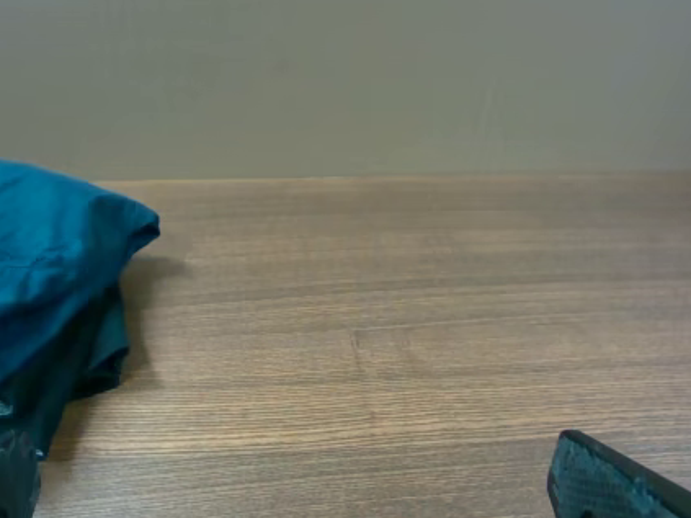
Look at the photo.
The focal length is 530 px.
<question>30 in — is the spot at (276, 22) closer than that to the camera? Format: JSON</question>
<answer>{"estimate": true}</answer>
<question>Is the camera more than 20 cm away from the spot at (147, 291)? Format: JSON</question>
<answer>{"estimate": true}</answer>
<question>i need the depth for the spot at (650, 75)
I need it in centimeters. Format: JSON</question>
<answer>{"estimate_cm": 61.8}</answer>
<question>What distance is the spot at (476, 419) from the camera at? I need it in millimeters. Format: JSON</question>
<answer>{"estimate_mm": 319}</answer>
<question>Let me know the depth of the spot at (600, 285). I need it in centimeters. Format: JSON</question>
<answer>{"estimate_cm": 45.6}</answer>
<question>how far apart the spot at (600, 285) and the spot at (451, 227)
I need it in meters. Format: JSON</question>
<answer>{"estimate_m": 0.139}</answer>
